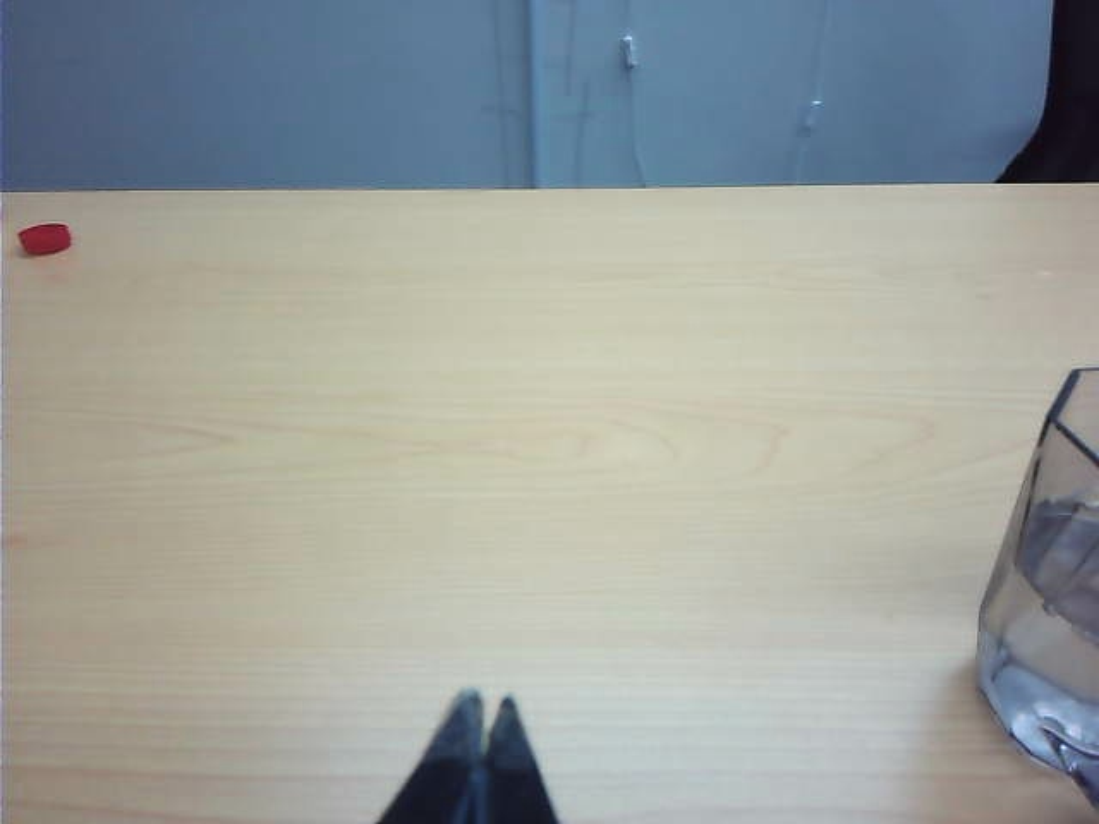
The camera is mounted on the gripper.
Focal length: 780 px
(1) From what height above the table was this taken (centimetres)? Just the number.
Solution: 21.4
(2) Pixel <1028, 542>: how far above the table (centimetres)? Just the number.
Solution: 6.7
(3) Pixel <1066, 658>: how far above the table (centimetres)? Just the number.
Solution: 4.6
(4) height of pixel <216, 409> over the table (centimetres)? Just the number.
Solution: 0.0
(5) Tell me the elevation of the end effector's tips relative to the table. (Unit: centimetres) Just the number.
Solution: 13.0
